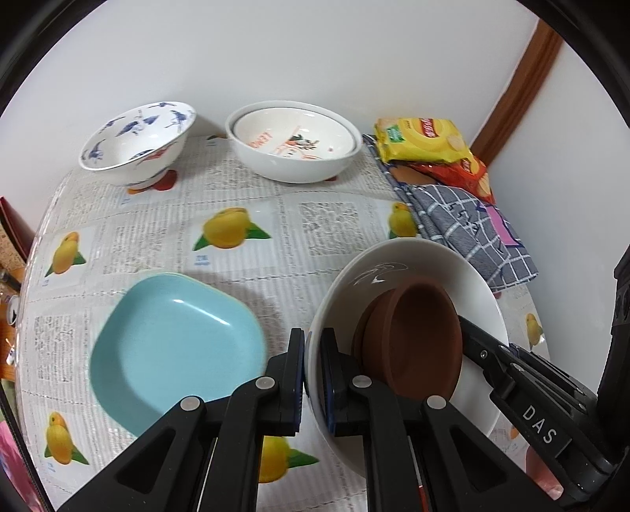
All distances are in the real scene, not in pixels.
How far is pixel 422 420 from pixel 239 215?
27.1 centimetres

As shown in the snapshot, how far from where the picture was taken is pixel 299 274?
0.262 meters

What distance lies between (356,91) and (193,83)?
29.3 cm

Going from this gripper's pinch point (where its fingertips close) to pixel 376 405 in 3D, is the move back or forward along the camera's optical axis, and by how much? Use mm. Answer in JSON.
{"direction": "back", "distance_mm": 65}

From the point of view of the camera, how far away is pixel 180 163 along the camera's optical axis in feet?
1.028

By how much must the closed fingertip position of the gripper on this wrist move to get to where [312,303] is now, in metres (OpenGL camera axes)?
(0.002, 0.005, -0.119)

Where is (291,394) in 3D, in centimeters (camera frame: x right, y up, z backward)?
(-0.7, -4.0, -7.4)

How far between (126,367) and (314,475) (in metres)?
0.196

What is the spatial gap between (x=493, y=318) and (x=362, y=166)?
1.158 ft

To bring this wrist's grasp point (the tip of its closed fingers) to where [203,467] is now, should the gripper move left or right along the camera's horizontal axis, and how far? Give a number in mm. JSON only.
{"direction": "left", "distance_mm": 32}

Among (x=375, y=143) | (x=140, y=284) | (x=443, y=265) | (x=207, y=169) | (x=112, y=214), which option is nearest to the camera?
(x=443, y=265)

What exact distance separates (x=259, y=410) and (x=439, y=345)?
4.18 inches

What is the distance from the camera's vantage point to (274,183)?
1.065 ft

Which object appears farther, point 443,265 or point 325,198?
point 325,198

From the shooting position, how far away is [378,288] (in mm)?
124

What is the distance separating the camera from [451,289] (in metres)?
0.133

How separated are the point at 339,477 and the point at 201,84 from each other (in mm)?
552

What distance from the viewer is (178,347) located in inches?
7.33

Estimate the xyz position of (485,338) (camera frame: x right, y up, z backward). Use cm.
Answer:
(10.3, -3.8, -11.2)

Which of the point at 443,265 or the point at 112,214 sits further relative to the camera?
the point at 112,214

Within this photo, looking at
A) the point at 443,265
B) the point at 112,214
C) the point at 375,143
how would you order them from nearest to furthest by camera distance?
the point at 443,265
the point at 112,214
the point at 375,143

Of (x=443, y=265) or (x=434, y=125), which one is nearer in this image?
(x=443, y=265)

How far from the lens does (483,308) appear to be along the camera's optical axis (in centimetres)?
12.1

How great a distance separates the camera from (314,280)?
0.263m

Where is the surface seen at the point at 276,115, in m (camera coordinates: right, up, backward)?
(-0.059, 0.268, -0.345)

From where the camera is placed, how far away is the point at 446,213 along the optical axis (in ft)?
0.969

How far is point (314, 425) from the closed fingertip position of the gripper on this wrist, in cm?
12.0
